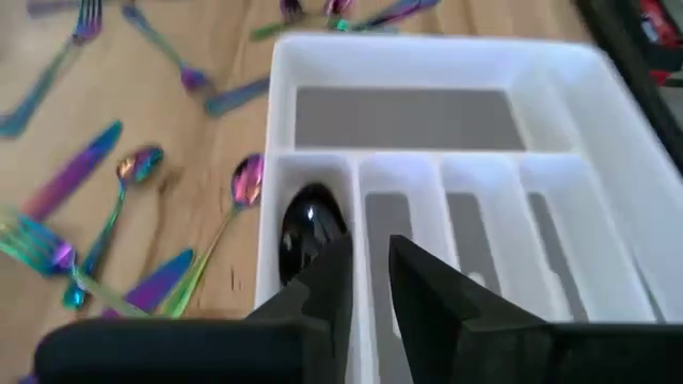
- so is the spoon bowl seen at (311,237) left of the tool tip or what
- yes
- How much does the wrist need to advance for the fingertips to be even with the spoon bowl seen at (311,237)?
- around 115 millimetres
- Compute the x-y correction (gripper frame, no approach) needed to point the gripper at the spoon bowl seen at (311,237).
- 30 millimetres left and 57 millimetres down
